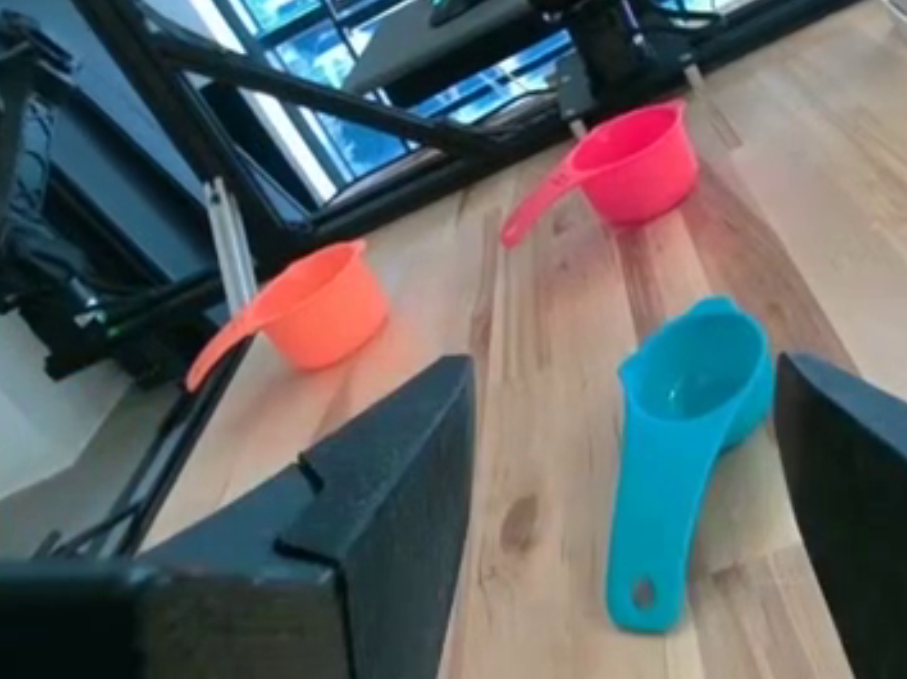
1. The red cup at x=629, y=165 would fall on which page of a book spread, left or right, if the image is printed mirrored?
left
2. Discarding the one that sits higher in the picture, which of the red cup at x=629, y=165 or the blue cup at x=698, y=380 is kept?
the blue cup
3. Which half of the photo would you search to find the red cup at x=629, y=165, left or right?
right
